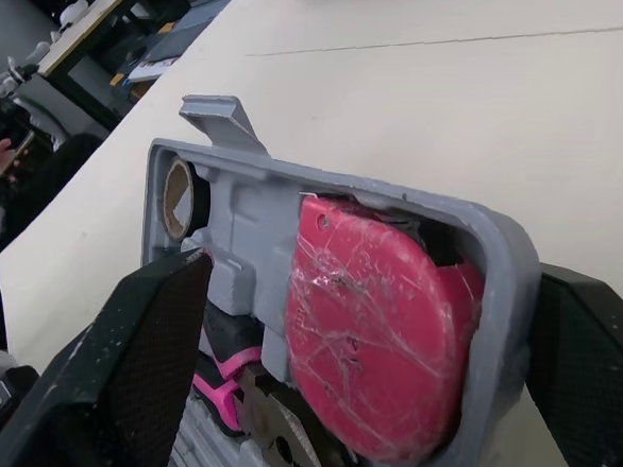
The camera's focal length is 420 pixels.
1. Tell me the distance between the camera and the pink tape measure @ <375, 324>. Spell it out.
eighty-eight millimetres
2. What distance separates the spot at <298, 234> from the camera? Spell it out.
one hundred thirteen millimetres
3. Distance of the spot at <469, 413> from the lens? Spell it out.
seventy-four millimetres
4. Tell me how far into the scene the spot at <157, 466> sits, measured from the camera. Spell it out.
seventy millimetres
